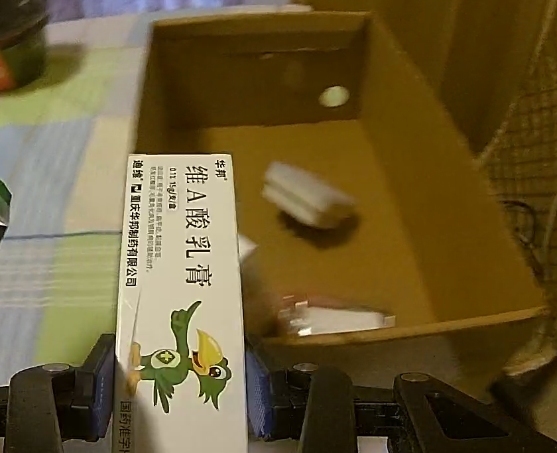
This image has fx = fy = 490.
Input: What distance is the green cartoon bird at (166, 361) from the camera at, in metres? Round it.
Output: That's 0.12 metres.
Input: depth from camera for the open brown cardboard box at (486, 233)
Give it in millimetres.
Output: The camera is 283 millimetres from the open brown cardboard box at (486, 233).
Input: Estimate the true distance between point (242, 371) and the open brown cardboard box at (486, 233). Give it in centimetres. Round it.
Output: Close to 21 centimetres.
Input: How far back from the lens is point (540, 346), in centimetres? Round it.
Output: About 71 centimetres.
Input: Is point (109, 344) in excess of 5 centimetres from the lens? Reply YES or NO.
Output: YES
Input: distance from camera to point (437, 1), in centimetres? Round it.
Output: Approximately 76 centimetres.
